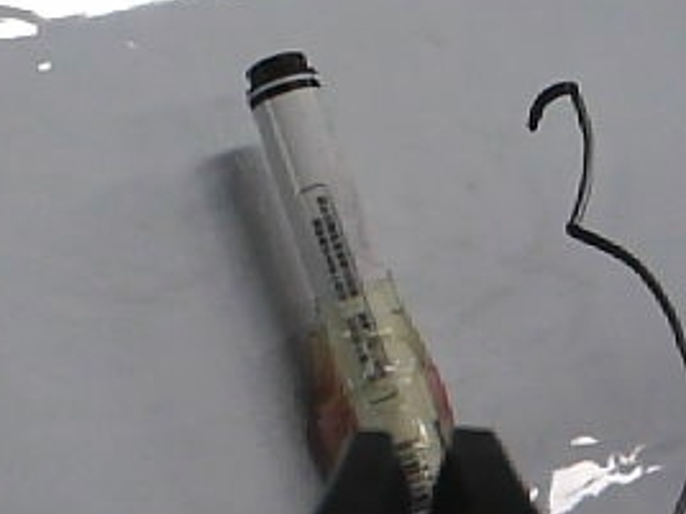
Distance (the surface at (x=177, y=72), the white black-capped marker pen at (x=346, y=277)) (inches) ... 2.4
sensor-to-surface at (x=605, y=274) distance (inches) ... 11.8
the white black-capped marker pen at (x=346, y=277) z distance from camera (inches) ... 9.6
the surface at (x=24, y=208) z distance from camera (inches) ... 9.7
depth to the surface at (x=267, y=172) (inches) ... 10.6
